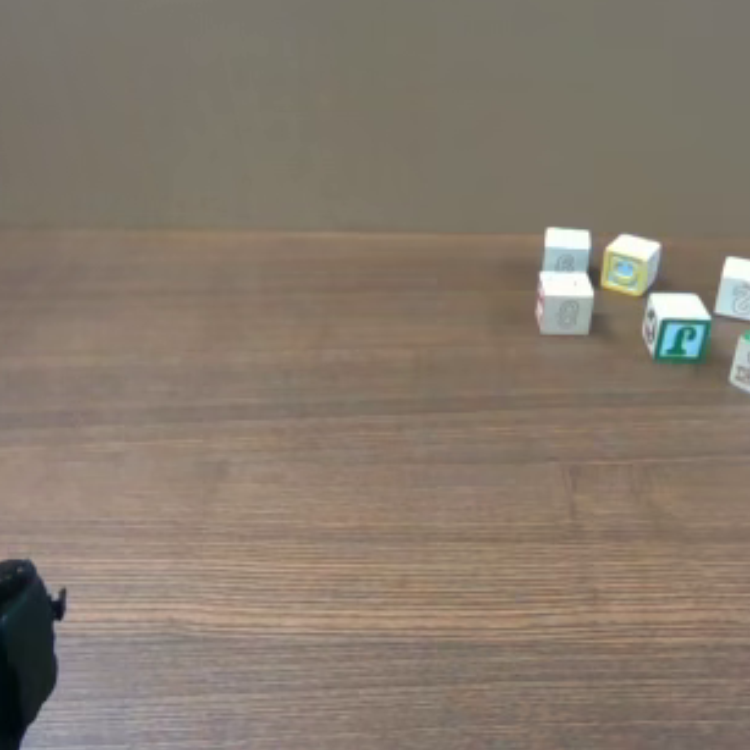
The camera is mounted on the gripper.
Question: Which side of centre, right or left, is the only one the green-faced cube @ [673, 309] is absent from?
A: left B: right
Answer: A

Question: To keep the pale soccer-ball cube @ [565, 294] in the shot while discarding one half, left or right, which half goes?
A: right B: left
Answer: B

